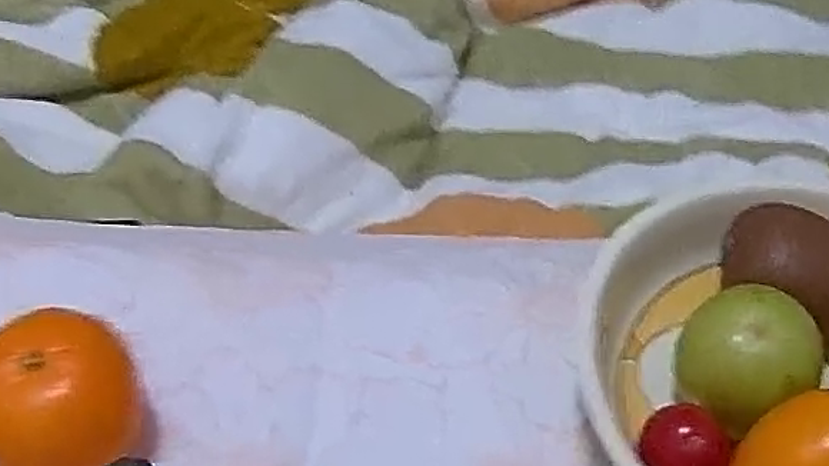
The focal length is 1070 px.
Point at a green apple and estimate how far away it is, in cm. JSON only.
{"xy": [749, 348], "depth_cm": 33.4}
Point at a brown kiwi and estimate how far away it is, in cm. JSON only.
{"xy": [781, 243], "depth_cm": 38.1}
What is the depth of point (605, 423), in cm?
32.1
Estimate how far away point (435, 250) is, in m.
0.425
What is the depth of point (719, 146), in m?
0.767
